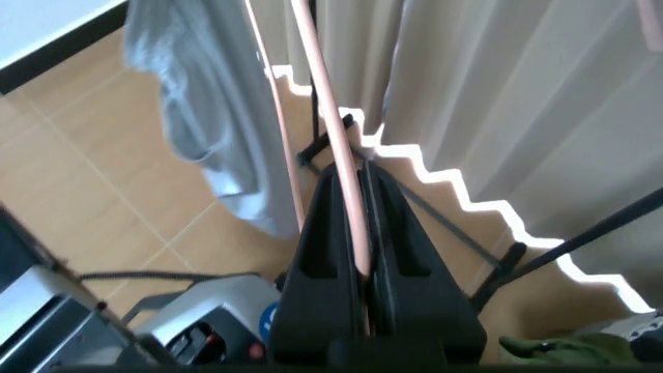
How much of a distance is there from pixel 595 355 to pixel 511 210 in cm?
59.5

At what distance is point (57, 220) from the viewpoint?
1.125 metres

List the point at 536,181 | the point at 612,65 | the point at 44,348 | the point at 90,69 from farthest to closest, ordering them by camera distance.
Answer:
1. the point at 90,69
2. the point at 536,181
3. the point at 612,65
4. the point at 44,348

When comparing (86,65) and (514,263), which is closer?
(514,263)

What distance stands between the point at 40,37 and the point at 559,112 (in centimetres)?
186.2

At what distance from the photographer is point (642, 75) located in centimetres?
56.3

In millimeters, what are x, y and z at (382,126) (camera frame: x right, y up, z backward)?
(172, 204, -1130)

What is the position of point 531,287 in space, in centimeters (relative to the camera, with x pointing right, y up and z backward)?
(58.6, -29.1, -98.2)

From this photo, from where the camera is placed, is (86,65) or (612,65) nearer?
(612,65)

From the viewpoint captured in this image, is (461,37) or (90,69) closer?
(461,37)

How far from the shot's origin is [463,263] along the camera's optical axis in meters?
1.027

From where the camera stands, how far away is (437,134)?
97.9 cm

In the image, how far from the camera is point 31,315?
0.333 meters

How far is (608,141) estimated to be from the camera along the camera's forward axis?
67.7cm

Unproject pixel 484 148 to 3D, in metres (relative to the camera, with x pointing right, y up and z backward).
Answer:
(0.408, 0.105, -0.900)

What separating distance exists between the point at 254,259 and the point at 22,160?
984 millimetres

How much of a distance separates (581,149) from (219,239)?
3.294ft

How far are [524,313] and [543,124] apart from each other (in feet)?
1.772

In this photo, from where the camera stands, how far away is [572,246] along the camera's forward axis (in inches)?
24.84

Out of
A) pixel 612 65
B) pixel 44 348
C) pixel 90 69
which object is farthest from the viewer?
pixel 90 69

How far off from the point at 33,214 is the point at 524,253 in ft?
5.276

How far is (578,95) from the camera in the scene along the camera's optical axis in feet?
2.161

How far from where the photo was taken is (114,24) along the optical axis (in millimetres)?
1531
